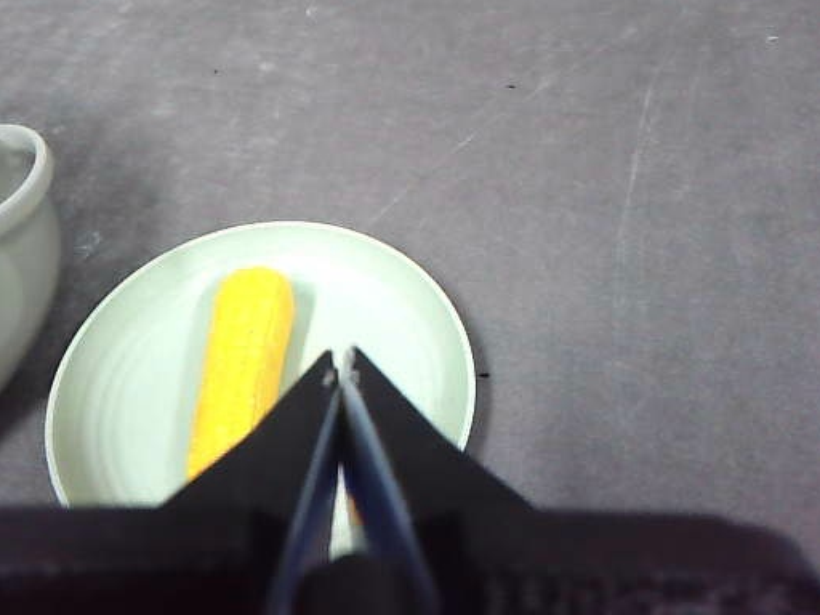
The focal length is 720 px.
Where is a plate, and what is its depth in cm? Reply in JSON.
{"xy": [128, 375], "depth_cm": 37.4}
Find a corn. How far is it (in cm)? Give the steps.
Location: (253, 311)
Edge pixels: (204, 369), (278, 382)
Span in pixels = √((278 − 204)² + (382 − 369)²) = 75 px
Physical span ≈ 3.5 cm
Distance = focal length × physical span ÷ span in pixels = 720 × 3.5 ÷ 75 = 33.6 cm
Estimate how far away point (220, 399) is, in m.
0.32
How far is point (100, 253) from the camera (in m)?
0.45
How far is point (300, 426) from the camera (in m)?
0.10
